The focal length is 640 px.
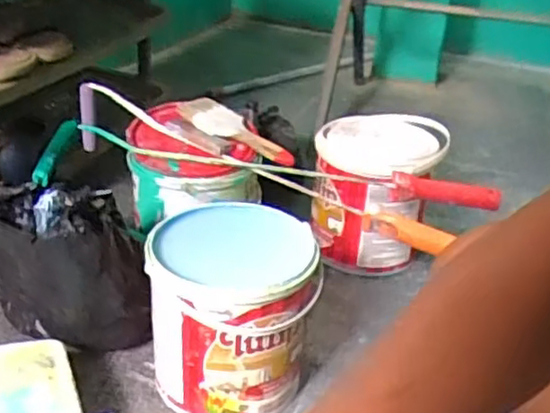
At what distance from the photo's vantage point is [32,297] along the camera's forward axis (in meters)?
0.74

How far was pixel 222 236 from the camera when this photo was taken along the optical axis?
2.299 ft

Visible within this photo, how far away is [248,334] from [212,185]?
248 mm

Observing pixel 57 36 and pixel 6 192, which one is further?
pixel 57 36

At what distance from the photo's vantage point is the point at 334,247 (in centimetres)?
100.2

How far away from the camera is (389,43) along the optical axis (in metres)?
1.92

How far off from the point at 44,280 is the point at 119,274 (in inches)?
3.26

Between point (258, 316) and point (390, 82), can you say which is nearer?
point (258, 316)

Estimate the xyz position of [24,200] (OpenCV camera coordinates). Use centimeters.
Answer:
(-32.1, -0.7, 82.1)

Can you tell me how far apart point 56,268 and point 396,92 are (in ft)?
4.48

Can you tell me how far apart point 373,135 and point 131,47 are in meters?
0.69

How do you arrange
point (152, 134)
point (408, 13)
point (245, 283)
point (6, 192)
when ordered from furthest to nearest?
point (408, 13) > point (152, 134) > point (6, 192) > point (245, 283)

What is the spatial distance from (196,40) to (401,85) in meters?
0.65

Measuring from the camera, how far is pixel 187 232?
0.71m

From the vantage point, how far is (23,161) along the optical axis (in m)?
1.00

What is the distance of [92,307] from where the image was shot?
72.5cm

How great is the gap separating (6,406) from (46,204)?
25.4 cm

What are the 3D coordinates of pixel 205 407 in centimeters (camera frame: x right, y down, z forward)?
(-7.7, 22.1, 70.5)

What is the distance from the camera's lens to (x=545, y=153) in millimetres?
1551

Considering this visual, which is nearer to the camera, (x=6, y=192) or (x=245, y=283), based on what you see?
(x=245, y=283)

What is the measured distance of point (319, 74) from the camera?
1940 mm

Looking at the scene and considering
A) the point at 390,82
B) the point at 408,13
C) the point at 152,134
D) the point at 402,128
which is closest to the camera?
the point at 152,134

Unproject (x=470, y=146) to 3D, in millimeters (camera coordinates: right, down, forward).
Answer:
(415, -126, 1376)
